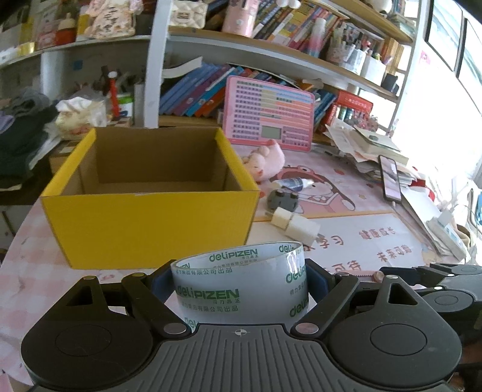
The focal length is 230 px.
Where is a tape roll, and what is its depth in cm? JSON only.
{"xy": [250, 283], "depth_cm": 9.4}
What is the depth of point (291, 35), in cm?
58.0
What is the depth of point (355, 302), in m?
0.08
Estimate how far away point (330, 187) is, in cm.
56.7
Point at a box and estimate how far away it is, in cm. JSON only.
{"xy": [134, 197], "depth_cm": 19.9}
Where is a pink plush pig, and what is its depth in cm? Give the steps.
Pixel: (265, 161)
Edges: (257, 148), (274, 175)
Apparent span = sqrt((274 - 257)^2 + (175 - 148)^2) = 32 px
Physical span ≈ 7.0 cm
Depth = focal length * physical span / apparent span = 230 * 7.0 / 32 = 50.3 cm
